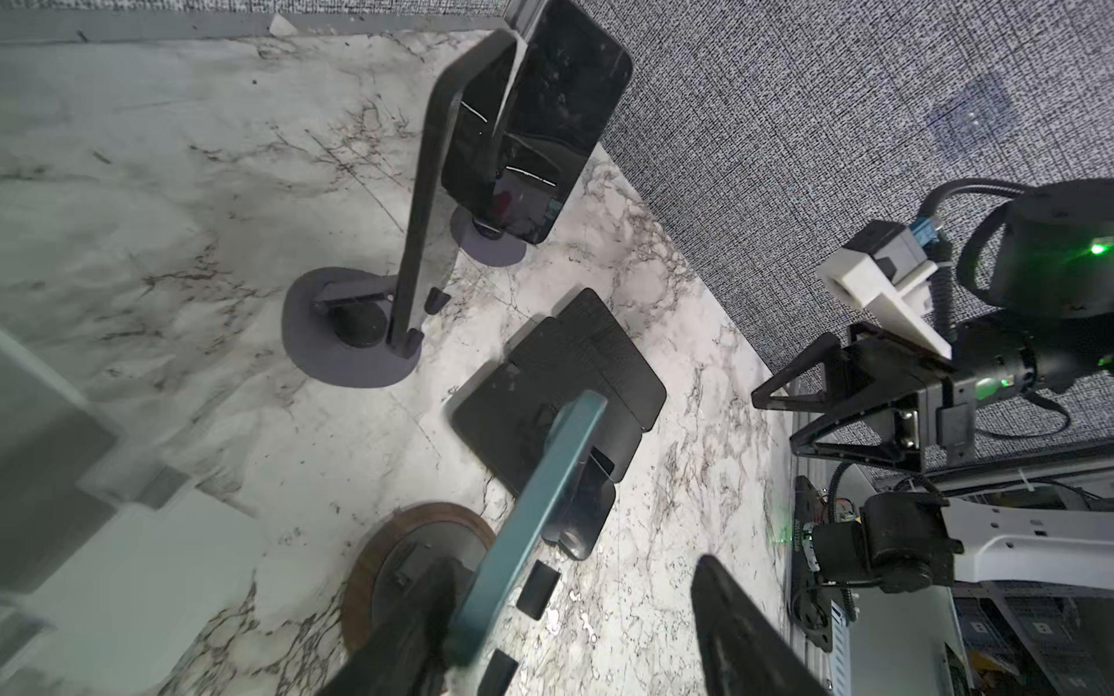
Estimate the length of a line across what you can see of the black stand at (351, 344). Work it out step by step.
Actual size ≈ 8.1 cm
Endpoints: (351, 268), (351, 387)
Apparent size = 387 − 268 = 119 px
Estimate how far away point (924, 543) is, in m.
0.397
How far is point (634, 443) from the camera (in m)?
0.377
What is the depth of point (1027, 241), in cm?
23.3
